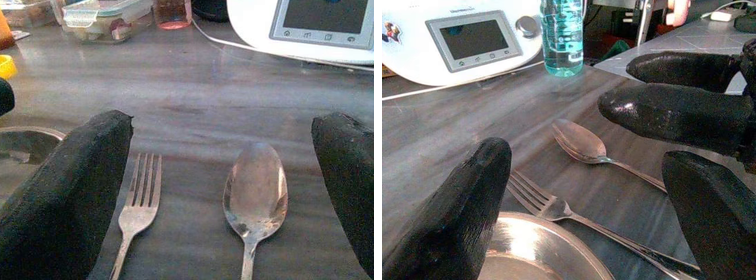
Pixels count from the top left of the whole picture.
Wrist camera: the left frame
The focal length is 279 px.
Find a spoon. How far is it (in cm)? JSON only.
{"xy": [255, 191], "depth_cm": 19.3}
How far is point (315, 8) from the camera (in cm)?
34.1
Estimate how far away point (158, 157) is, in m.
0.23
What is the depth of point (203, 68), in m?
0.38
